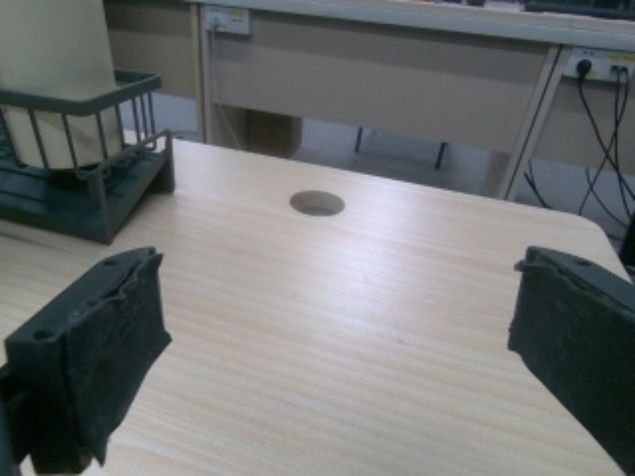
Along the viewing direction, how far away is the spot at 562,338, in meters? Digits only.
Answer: 0.08
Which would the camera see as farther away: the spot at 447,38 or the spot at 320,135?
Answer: spot at 320,135
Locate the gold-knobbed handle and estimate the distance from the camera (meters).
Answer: Gold-knobbed handle not visible
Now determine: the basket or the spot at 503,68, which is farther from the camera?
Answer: spot at 503,68
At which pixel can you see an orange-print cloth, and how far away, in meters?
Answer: Not in the image
